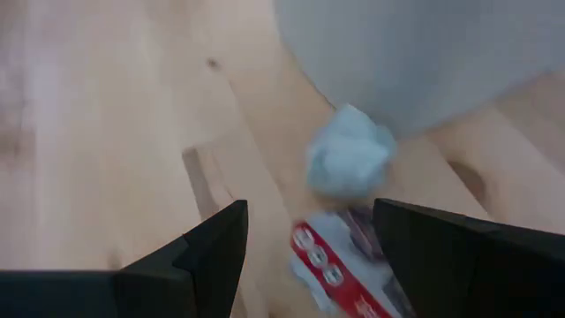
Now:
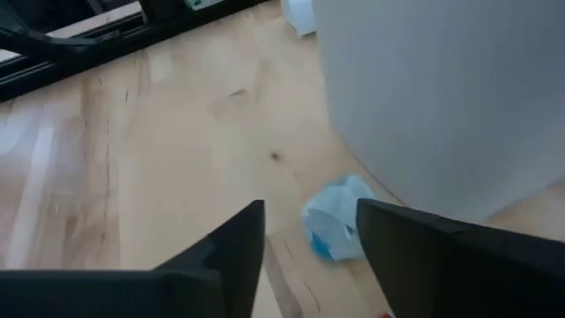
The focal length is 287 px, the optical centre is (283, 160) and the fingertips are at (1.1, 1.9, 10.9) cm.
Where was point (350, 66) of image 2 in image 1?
out of view
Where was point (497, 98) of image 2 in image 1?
out of view
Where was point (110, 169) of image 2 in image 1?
[24, 77]
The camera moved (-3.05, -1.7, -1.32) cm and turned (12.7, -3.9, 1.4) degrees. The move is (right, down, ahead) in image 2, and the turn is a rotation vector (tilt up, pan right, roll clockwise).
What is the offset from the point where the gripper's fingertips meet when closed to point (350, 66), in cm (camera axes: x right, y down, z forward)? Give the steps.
Same point in image 1: out of view, so can't triangulate
Depth ≈ 15.2 cm
Right of the camera = (x - centre x) * depth / focal length = (350 - 283) * 15.2 / 287 = 3.5 cm
Down from the camera = (y - centre y) * depth / focal length = (66 - 160) * 15.2 / 287 = -5.0 cm
Offset = (right, down, depth) - fingertips = (3.5, -5.0, 15.2) - (1.1, 1.9, 10.9) = (2.4, -6.9, 4.3) cm
Between the fingers? no
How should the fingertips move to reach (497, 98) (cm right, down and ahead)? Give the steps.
Same point in image 1: out of view, so can't triangulate
Depth ≈ 9.7 cm
Right of the camera = (x - centre x) * depth / focal length = (497 - 283) * 9.7 / 287 = 7.2 cm
Down from the camera = (y - centre y) * depth / focal length = (98 - 160) * 9.7 / 287 = -2.1 cm
Offset = (right, down, depth) - fingertips = (7.2, -2.1, 9.7) - (1.1, 1.9, 10.9) = (6.1, -4.0, -1.2) cm
Between the fingers? no
